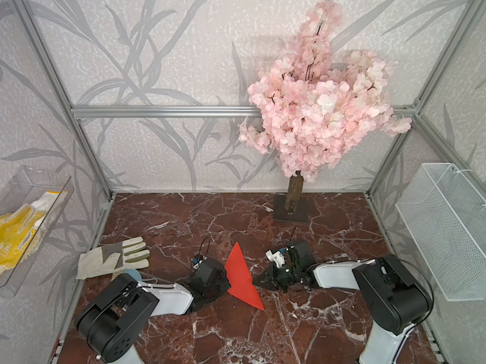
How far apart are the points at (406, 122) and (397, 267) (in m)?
0.444
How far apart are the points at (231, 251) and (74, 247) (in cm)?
58.2
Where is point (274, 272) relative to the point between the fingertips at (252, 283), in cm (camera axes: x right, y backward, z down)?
6.3, 6.6, -4.8
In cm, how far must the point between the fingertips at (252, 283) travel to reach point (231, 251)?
15.5
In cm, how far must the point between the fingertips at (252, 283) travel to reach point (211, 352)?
24.8
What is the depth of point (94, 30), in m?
0.790
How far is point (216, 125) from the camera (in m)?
1.031
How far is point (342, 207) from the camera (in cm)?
118.5
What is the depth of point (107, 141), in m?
1.073
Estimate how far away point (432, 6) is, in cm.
75.5
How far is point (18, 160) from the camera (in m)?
0.755
